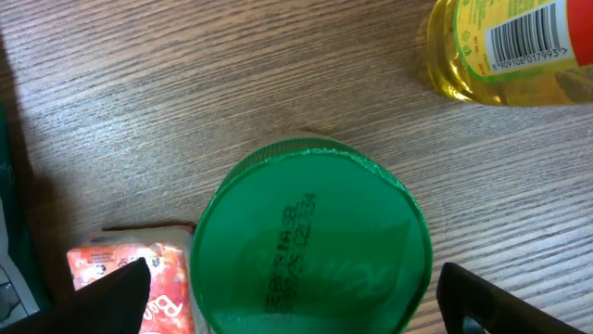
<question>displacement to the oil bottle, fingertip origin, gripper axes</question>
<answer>2.9in right, 2.5in up and 1.5in forward.</answer>
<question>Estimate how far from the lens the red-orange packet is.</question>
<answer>It's about 5.5in away.</answer>
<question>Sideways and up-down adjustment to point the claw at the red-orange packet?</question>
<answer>Shift 2.3in left and 1.6in down.</answer>
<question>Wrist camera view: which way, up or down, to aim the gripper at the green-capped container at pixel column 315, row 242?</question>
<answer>The answer is up.</answer>
